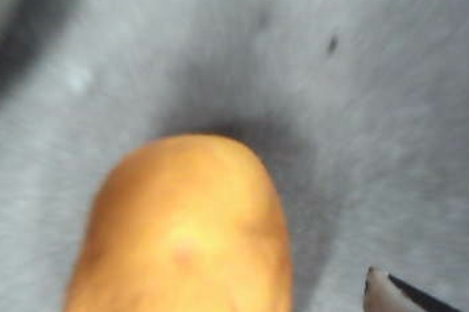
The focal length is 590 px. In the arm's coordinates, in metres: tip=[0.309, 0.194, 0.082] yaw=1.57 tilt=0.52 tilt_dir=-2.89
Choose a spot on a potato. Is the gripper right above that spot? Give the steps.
Potato: pixel (179, 290)
Spot straight below the gripper: (167, 279)
Gap right in the image ≈ 0.003 m
Gap up in the image ≈ -0.002 m
Image right, in the arm's axes = (cos(yaw), sin(yaw)) = (cos(1.57), sin(1.57)) = (0.001, 1.000)
Image up, in the arm's axes = (-sin(yaw), cos(yaw)) = (-1.000, 0.001)
Move = gap right × image right + gap up × image up = 0.003 × (0.001, 1.000) + (-0.002) × (-1.000, 0.001) = (0.002, 0.003) m
Target = tip + move = (0.309, 0.194) + (0.002, 0.003) = (0.311, 0.197) m
Distance to move = √(0.002² + 0.003²) = 0.004 m
Lined up (within 0.02 m)? 0.004 < 0.02, so yes
